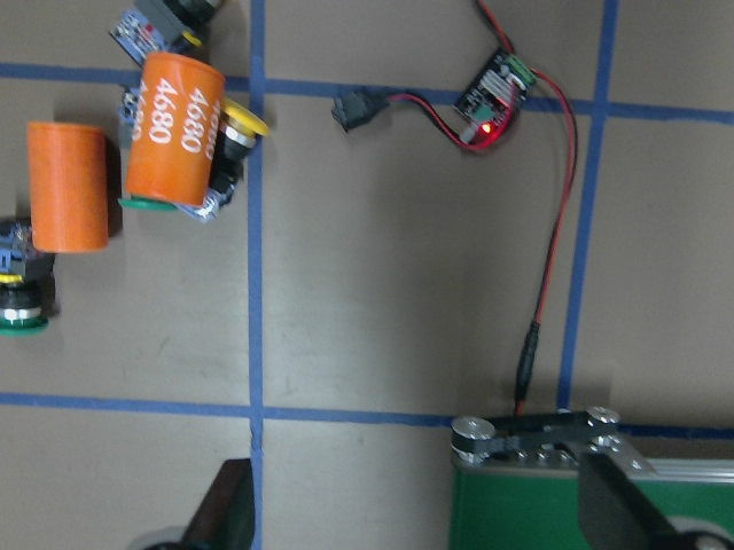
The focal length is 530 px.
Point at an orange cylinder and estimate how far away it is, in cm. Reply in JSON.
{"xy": [177, 117], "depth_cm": 32.1}
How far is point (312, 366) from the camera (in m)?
0.41
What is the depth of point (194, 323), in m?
0.40
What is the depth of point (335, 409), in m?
0.42
